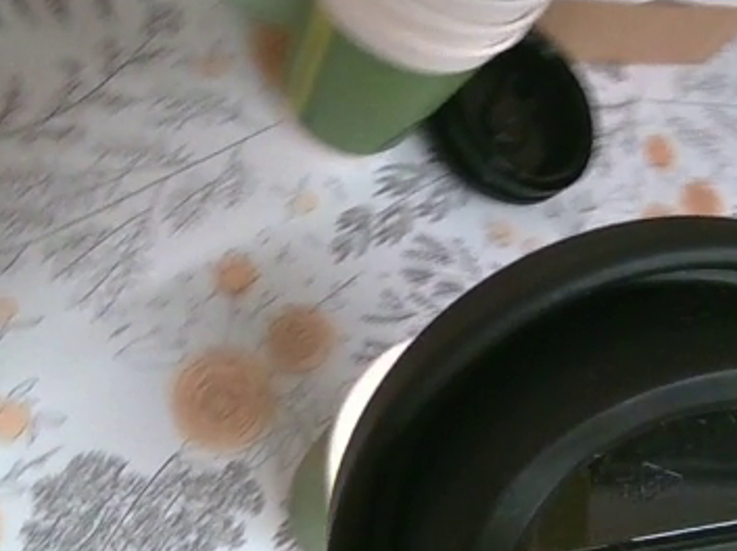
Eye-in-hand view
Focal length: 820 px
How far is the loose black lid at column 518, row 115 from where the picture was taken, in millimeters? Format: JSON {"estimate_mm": 414}
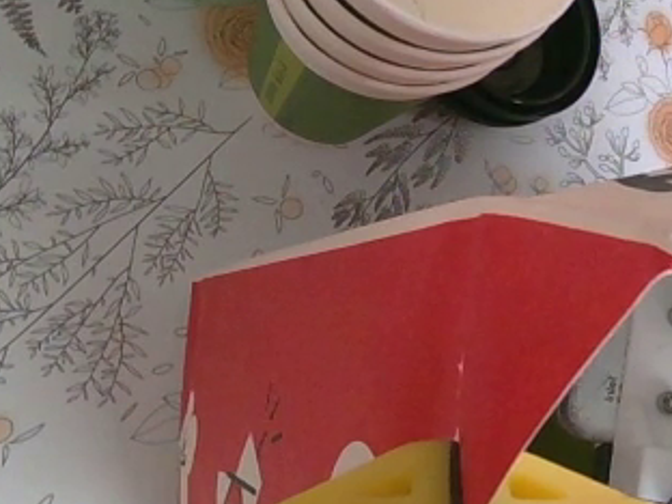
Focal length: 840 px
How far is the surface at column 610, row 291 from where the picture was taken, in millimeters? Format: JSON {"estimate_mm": 67}
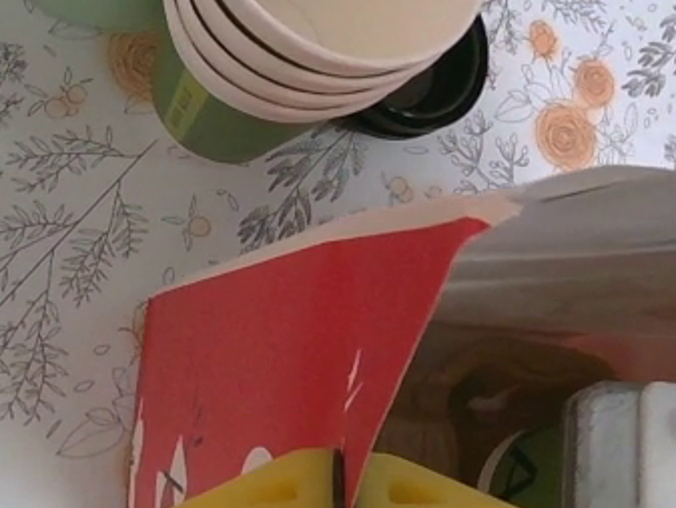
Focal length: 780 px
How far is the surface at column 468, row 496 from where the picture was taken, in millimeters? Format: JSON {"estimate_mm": 80}
